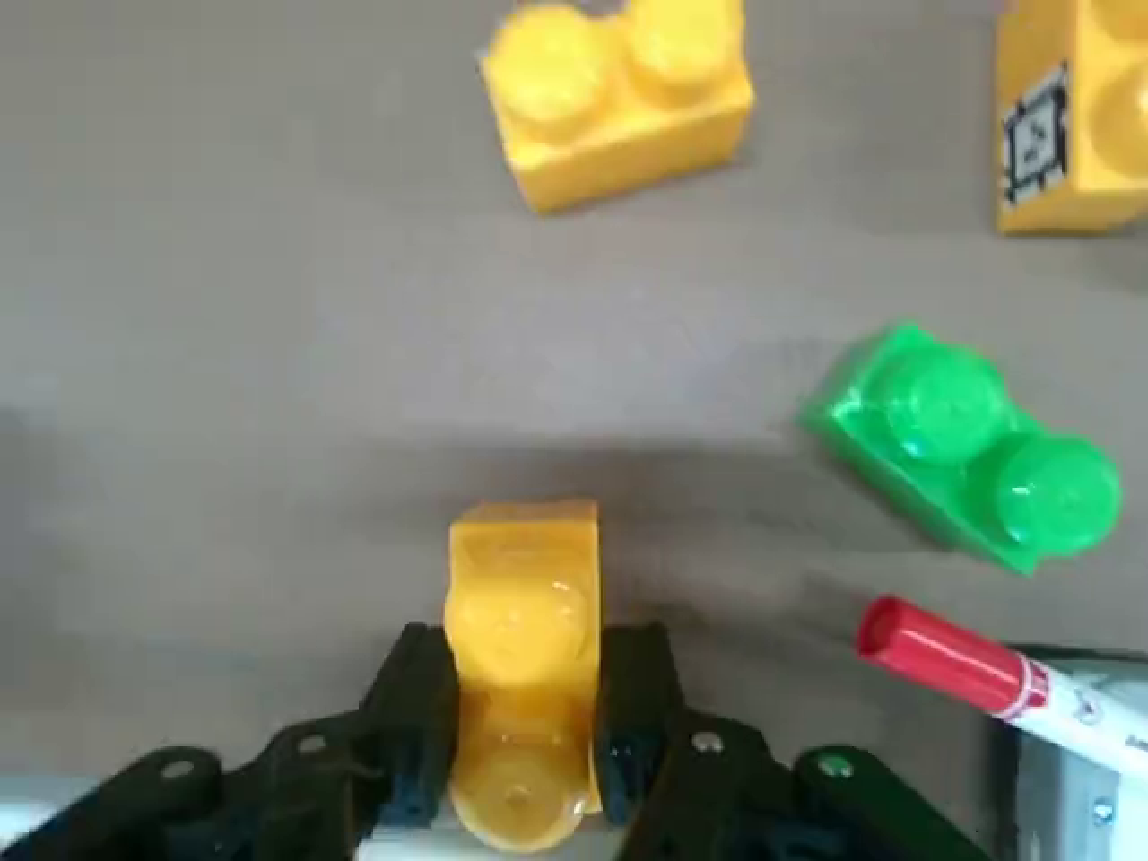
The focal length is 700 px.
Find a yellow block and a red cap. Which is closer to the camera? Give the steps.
Yellow block: at (524, 600), depth ≈ 12.2 cm
Red cap: at (903, 637), depth ≈ 15.0 cm
Comparison: 12.2 < 15.0
Closer to the camera: yellow block
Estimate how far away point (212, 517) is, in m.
0.218
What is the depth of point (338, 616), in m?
0.215
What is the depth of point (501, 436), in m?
0.212
